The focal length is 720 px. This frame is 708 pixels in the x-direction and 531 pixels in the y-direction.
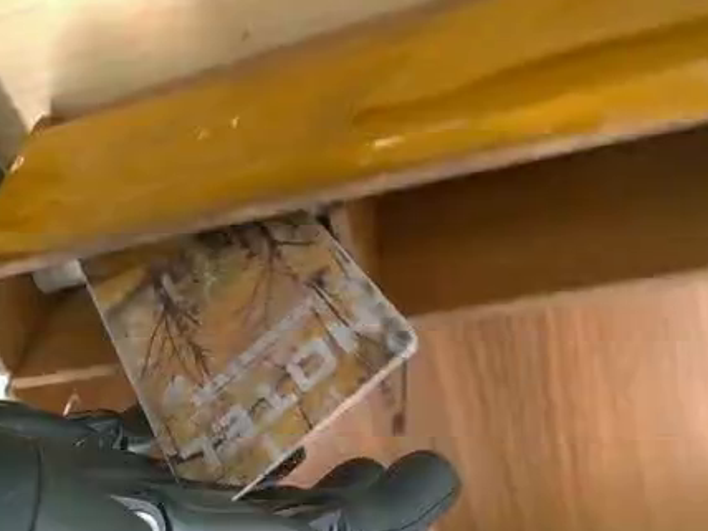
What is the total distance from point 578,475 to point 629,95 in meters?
0.123

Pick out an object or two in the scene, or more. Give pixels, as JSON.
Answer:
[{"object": "card", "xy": [245, 346]}]

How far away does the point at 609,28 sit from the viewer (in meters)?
0.148

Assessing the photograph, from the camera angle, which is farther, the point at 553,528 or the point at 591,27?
the point at 553,528

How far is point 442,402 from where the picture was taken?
20.4 cm

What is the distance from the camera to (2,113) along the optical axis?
0.685 ft

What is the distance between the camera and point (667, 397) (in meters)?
0.201

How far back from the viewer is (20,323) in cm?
18.2

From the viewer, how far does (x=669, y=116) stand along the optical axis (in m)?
0.134

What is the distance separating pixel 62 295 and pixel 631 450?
0.167 m

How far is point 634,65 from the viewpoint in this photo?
0.457ft

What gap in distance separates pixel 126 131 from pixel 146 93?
0.020 m

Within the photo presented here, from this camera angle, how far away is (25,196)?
18.1cm

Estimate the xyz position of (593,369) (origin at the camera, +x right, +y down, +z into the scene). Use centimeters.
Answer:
(6.3, 2.8, 20.0)

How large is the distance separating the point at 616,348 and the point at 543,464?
0.044 m

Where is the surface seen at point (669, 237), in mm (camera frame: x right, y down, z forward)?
(62, -6, 151)

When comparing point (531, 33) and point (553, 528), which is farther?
point (553, 528)
